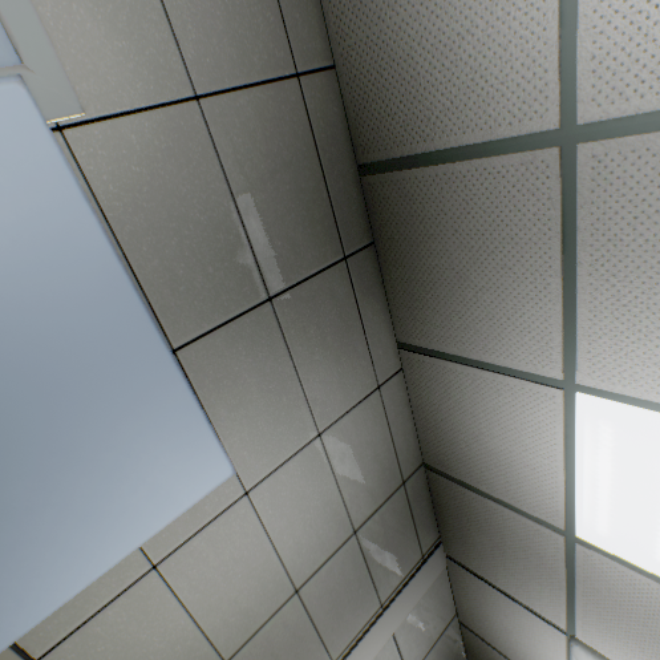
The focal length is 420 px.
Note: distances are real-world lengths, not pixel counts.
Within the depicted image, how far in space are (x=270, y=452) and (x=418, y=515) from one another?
157 cm

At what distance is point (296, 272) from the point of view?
202 centimetres

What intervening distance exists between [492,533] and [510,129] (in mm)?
2430

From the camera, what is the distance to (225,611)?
6.74 ft

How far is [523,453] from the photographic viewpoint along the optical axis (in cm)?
220

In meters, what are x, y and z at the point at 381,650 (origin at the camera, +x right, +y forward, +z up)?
(0.39, 3.07, -2.42)

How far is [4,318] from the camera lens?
3.98ft

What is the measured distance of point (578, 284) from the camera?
5.26 feet

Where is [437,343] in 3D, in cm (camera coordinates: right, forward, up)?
(58, 230, -8)

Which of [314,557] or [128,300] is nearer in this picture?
[128,300]

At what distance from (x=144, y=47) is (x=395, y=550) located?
311cm

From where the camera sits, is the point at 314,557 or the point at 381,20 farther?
the point at 314,557

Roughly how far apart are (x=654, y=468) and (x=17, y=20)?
2.66 metres

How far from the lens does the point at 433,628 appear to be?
11.6 ft

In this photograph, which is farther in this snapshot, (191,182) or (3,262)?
(191,182)

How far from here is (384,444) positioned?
2.66 meters

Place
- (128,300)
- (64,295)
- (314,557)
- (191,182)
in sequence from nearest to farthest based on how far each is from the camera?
(64,295), (128,300), (191,182), (314,557)

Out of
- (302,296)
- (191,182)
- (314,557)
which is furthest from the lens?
(314,557)

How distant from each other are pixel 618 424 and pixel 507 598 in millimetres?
2010

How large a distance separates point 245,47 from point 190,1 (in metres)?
0.23

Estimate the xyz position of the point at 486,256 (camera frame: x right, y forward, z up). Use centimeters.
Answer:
(67, 184, 31)

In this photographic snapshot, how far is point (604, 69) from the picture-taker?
50.1 inches

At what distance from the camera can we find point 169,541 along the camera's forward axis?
71.0 inches
